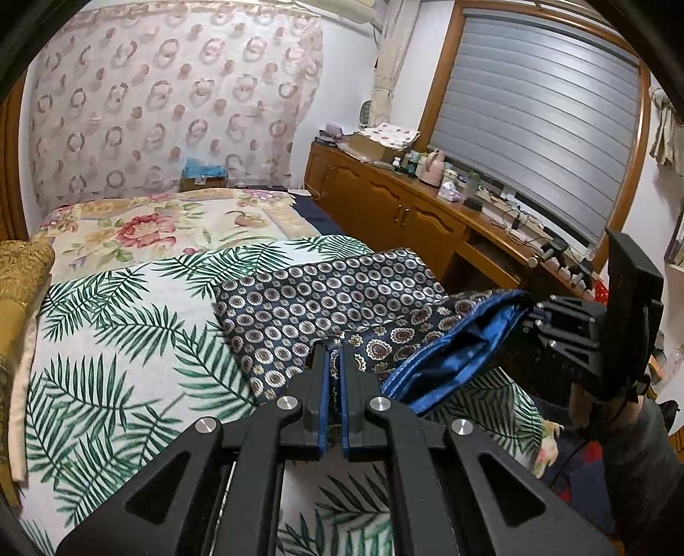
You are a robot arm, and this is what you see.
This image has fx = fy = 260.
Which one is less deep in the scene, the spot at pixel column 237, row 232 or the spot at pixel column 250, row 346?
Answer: the spot at pixel column 250, row 346
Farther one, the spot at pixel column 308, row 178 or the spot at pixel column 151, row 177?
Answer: the spot at pixel column 308, row 178
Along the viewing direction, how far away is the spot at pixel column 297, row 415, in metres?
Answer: 0.075 m
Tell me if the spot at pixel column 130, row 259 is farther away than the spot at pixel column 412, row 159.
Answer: no
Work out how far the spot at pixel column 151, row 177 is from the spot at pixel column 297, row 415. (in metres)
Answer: 2.016 m
